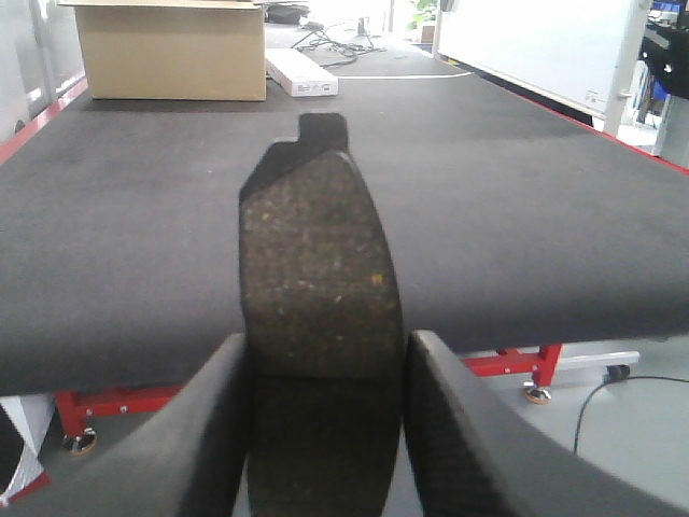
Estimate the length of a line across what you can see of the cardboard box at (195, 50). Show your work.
Real size ≈ 44.2 cm
Endpoints: (82, 50), (263, 50)
Size in pixels = 263 − 82 = 181 px
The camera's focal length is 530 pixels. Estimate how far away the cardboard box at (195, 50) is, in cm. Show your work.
Depth = focal length × real size ÷ size in pixels = 530 × 44.2 ÷ 181 = 129.4 cm
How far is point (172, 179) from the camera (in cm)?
91.6
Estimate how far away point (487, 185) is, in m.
0.926
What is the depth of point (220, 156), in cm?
102.7
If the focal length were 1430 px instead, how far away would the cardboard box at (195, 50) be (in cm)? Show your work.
Depth = focal length × real size ÷ size in pixels = 1430 × 44.2 ÷ 181 = 349.2 cm
